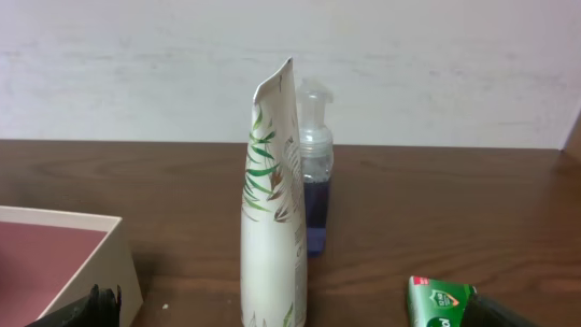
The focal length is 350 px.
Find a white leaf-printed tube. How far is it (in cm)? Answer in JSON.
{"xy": [273, 218], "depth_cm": 20.0}
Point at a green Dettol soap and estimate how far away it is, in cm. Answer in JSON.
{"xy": [438, 297], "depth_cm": 29.0}
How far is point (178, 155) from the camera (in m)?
0.558
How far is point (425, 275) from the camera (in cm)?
34.9
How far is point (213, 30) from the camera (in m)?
0.515
